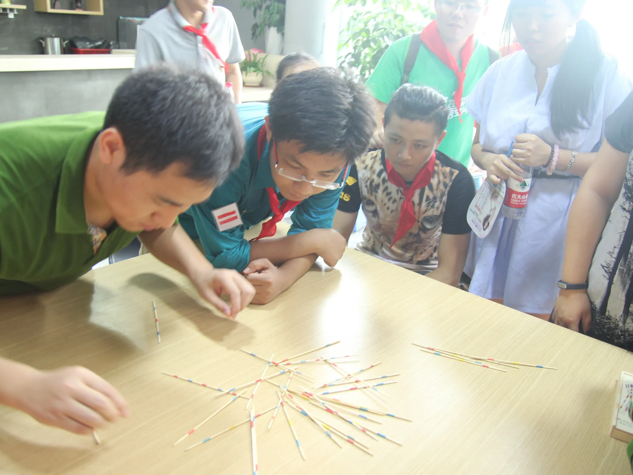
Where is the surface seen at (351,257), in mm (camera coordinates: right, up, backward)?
(115, -65, -1577)

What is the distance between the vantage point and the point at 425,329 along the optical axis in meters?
1.19

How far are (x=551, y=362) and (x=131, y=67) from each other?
3.93m

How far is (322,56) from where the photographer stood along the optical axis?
4.51m

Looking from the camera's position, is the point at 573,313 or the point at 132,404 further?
the point at 573,313

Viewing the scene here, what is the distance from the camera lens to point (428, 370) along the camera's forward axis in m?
1.04

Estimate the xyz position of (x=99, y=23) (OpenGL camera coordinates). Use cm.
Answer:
(-240, 236, -523)

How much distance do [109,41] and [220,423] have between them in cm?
559

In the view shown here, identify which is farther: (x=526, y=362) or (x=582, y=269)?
(x=582, y=269)

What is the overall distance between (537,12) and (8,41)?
16.4 feet

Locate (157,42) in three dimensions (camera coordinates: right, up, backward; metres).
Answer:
(-0.90, 1.11, -2.69)

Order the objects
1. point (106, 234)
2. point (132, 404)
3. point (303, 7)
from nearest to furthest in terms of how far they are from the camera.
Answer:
point (132, 404) < point (106, 234) < point (303, 7)

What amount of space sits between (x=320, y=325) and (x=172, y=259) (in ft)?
1.40

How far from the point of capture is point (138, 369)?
948 mm

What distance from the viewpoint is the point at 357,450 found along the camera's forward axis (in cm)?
82

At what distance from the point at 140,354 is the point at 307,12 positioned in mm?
4155

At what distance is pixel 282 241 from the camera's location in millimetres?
1450

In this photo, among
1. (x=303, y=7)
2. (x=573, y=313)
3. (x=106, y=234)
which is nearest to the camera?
(x=106, y=234)

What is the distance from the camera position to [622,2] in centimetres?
282

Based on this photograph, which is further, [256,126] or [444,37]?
[444,37]

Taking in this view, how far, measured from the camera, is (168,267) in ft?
4.49

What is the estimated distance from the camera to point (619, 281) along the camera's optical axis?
49.1 inches

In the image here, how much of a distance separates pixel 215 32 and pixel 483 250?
2171mm
